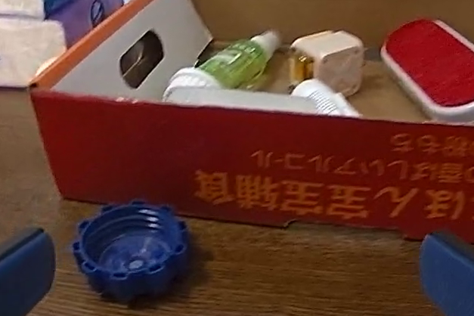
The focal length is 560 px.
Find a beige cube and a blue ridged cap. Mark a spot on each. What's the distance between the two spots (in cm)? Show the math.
Beige cube: at (333, 63), depth ≈ 37.5 cm
Blue ridged cap: at (132, 249), depth ≈ 25.3 cm
Difference across the image ≈ 14.7 cm
Depth difference = 37.5 - 25.3 = 12.2 cm
Distance = √(difference across the image² + depth difference²) = √(14.7² + 12.2²) = 19.1 cm
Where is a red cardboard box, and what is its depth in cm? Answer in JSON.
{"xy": [359, 176], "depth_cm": 24.8}
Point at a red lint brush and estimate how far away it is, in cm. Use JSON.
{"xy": [446, 78], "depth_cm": 34.6}
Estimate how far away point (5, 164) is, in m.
0.342
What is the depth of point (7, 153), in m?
0.351
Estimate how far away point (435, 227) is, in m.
0.254
